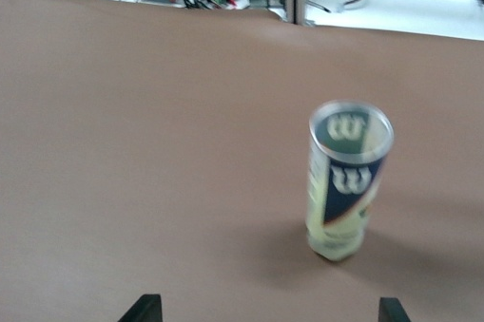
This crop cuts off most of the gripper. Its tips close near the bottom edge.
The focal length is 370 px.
tool-frame move to the can at column 353, row 136 (cm) = 7.2 right, then 8.7 up, then 23.2 forward
